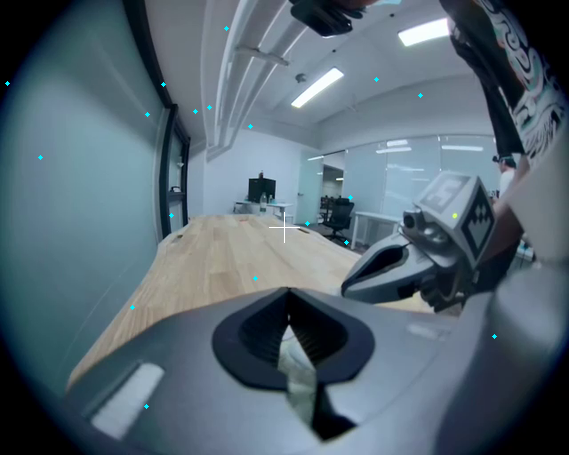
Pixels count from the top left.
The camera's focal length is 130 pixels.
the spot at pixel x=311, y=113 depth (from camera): 3.4 m
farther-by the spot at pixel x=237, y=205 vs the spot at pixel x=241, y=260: 2.6 m
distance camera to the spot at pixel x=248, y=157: 3.1 m
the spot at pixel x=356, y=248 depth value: 2.8 m
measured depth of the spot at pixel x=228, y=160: 2.9 m
